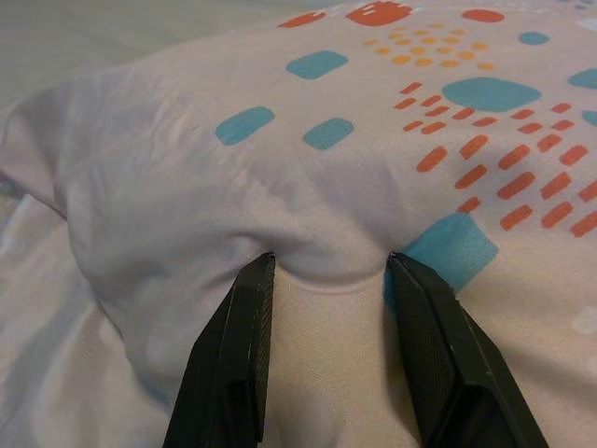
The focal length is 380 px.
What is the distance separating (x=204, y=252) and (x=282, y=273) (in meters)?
0.025

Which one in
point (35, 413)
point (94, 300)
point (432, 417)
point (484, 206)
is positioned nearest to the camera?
point (432, 417)

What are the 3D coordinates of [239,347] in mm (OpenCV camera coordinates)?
(-11, 25, 72)

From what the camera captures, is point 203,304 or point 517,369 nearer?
point 517,369

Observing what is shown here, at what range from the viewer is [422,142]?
0.105 metres

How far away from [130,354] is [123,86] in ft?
0.399

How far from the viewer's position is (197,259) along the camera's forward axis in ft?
0.384

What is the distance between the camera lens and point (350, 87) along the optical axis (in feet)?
0.440

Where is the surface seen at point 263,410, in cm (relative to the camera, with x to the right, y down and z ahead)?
(-0.8, 4.2, 8.3)

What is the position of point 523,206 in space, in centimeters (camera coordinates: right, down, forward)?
(6.0, -0.3, 10.1)

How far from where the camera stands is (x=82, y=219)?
0.526ft

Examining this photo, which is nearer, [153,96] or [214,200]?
[214,200]

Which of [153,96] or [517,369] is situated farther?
[153,96]

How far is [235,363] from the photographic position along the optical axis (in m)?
0.069

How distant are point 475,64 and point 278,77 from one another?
0.074 m

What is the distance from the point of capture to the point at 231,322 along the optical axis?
7.8 centimetres

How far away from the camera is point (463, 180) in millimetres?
103

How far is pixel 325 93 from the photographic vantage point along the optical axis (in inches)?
5.24

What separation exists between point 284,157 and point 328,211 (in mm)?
21

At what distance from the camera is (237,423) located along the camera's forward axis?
0.070 m

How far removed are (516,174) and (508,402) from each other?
0.061 metres

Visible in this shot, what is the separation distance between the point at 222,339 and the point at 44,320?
0.160 metres

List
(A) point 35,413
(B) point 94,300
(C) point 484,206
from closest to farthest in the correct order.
(C) point 484,206 → (A) point 35,413 → (B) point 94,300
